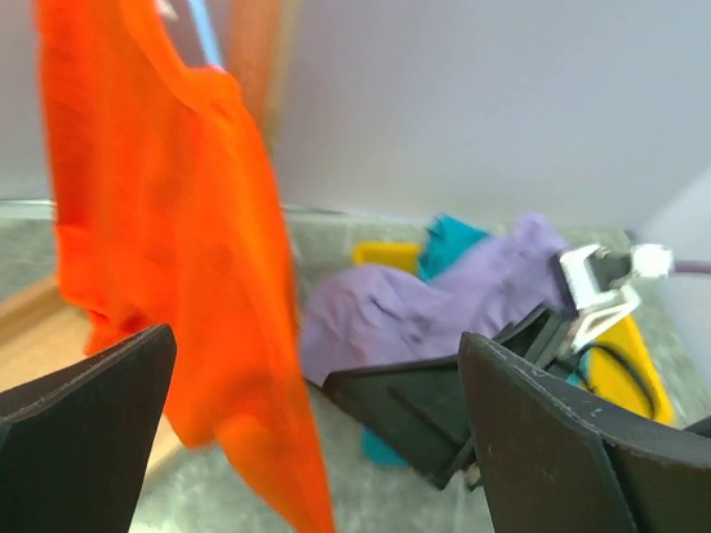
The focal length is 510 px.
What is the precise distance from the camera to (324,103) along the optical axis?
580 mm

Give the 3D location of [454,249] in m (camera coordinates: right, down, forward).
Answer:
(0.124, -0.021, 0.641)

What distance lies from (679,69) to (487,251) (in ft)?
0.973

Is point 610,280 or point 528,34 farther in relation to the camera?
point 528,34

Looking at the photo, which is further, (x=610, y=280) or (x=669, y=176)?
(x=669, y=176)

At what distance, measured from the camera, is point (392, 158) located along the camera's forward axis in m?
0.665

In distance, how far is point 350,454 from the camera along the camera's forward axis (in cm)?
55.1

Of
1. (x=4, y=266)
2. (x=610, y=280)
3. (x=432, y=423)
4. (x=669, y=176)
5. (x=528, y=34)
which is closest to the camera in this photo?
(x=432, y=423)

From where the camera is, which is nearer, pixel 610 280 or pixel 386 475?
pixel 610 280

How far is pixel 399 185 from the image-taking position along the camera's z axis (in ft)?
2.332

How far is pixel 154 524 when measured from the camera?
1.540 ft

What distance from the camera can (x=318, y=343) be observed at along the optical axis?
561mm

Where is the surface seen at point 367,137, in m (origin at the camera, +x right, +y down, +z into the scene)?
(0.014, -0.159, 0.630)

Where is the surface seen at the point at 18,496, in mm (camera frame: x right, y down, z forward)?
(-53, 36, 75)

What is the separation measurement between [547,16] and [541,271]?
27.9cm

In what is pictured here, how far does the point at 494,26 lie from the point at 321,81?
0.611 feet

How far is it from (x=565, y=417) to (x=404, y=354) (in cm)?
49.2

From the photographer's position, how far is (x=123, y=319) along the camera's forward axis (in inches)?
17.84

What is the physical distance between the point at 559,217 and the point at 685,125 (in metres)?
0.207

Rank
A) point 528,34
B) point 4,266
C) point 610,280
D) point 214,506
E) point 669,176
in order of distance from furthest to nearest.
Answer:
point 669,176
point 4,266
point 528,34
point 214,506
point 610,280

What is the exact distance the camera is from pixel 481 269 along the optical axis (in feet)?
2.067

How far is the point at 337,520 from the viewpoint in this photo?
51.1 centimetres

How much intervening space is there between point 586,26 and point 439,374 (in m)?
0.459
